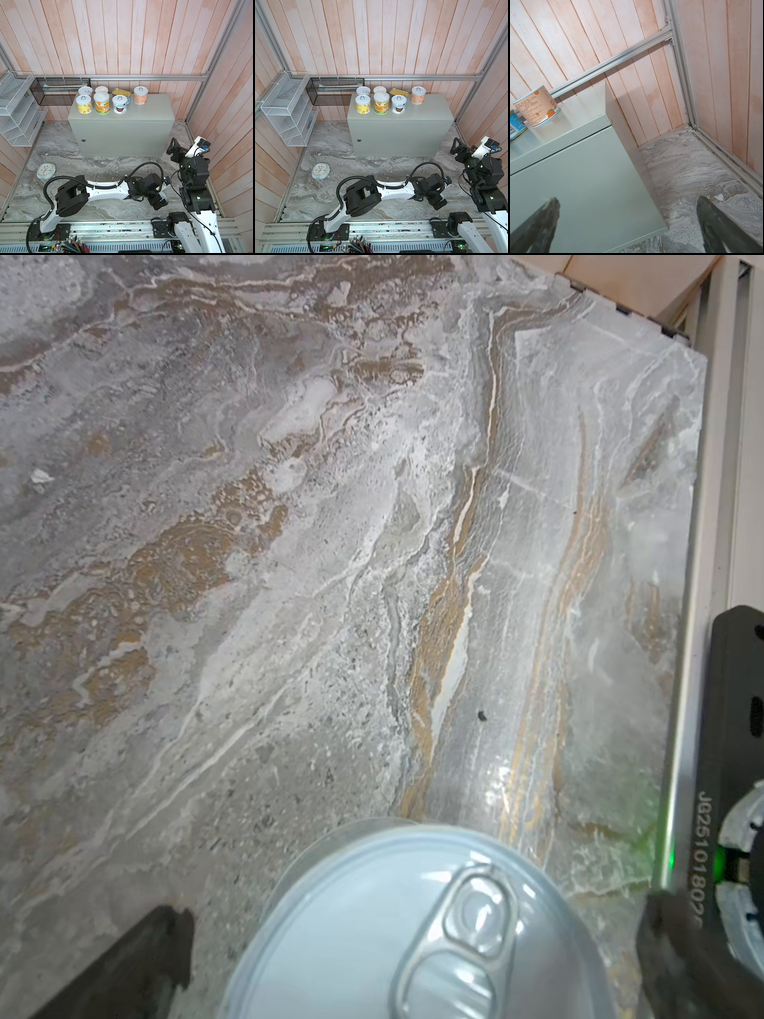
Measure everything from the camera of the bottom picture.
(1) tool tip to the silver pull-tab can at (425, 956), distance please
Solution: I estimate 0.8 cm.
